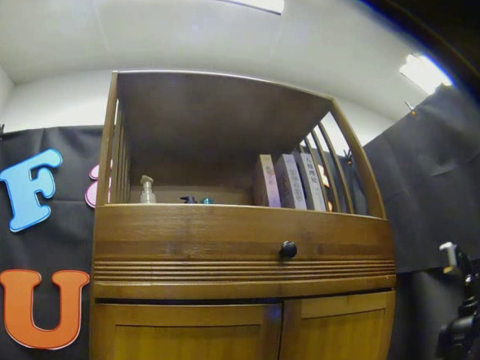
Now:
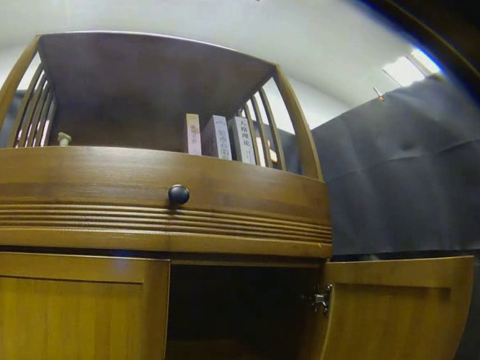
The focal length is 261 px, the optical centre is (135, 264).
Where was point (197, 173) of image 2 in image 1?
[297, 227]
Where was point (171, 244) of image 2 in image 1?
[282, 291]
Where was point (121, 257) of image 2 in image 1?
[244, 304]
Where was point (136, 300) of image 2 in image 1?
[255, 339]
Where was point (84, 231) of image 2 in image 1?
[215, 284]
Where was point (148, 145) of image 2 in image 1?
[222, 183]
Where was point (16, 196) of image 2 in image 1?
[149, 253]
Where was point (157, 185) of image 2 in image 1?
[268, 241]
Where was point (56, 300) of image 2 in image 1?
[190, 345]
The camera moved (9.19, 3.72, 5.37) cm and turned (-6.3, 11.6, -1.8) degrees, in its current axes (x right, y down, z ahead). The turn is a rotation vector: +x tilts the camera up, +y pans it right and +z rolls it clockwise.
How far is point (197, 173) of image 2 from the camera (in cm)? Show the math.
In image 1: (297, 227)
Lens distortion: too large to triangulate
Depth: about 30.9 cm
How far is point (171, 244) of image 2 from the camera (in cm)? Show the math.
In image 1: (282, 291)
Lens distortion: too large to triangulate
Depth: about 29.9 cm
